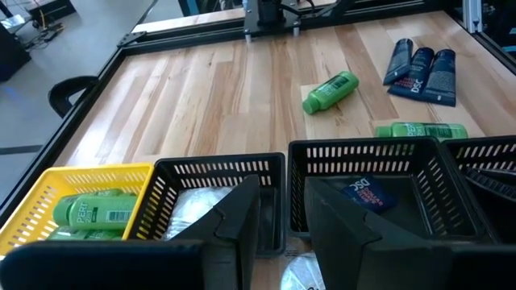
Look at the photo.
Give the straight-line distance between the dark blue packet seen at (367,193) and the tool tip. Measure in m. 0.207m.
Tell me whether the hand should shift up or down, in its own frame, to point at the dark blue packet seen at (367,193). Down.
